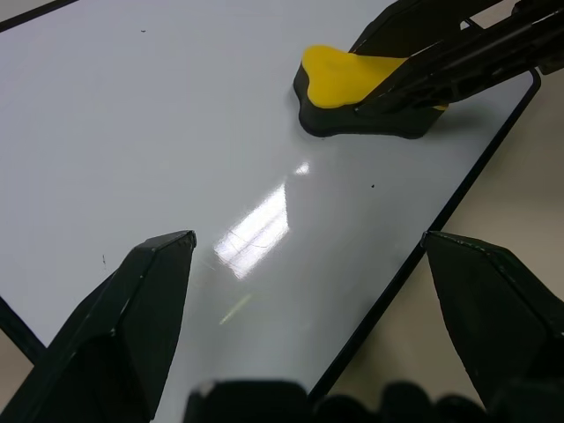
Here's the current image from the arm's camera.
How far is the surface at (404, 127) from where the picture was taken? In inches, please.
The surface at (404, 127) sits about 6.5 in away.
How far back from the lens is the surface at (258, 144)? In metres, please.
Depth: 0.159 m.
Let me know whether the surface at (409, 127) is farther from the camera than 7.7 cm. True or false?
True.
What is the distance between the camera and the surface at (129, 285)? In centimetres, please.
About 6.6 cm.
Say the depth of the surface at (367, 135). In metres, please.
Roughly 0.173 m from the viewpoint.
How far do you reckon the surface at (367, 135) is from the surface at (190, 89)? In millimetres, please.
They're about 89 mm apart.
